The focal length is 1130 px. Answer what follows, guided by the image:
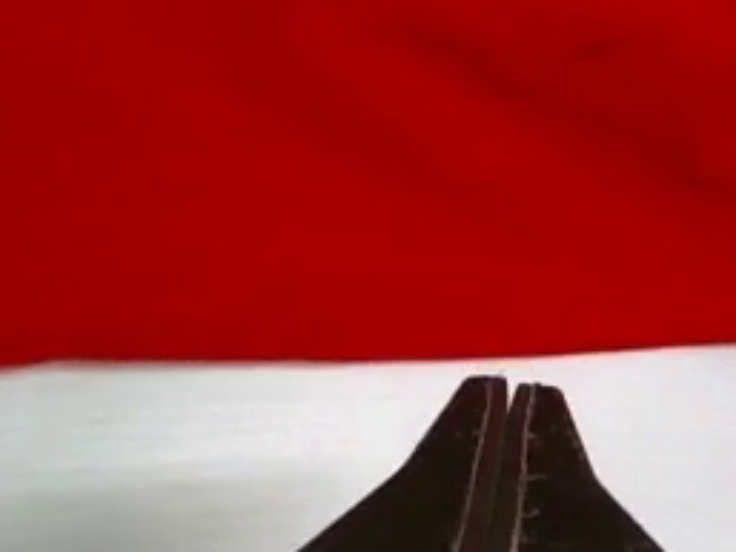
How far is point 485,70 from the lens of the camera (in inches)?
9.57

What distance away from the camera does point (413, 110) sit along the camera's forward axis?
9.44 inches

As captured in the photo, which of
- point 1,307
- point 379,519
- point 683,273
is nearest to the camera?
point 379,519

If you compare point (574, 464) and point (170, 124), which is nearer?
point (574, 464)

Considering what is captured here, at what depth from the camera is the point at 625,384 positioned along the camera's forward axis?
27.5 centimetres

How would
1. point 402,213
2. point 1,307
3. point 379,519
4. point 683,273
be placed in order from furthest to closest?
point 683,273, point 402,213, point 1,307, point 379,519

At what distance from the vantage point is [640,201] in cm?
26.6

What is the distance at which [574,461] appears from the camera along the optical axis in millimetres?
110

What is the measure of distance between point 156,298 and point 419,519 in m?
0.14

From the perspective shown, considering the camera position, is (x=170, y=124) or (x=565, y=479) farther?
(x=170, y=124)

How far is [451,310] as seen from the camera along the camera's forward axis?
9.88 inches

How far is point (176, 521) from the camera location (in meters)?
0.23

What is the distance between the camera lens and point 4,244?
8.45 inches

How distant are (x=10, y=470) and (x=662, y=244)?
0.503 ft

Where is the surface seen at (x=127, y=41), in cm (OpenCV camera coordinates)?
(-4.4, -4.4, 21.9)

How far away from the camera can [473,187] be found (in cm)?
24.8

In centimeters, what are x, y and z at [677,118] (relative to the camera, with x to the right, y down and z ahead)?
(7.2, -3.7, 25.7)

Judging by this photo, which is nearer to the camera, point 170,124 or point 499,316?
point 170,124

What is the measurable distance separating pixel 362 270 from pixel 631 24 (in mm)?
80

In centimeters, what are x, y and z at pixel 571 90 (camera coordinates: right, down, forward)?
(4.6, -4.2, 24.9)

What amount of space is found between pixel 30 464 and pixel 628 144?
145 millimetres

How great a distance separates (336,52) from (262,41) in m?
0.01
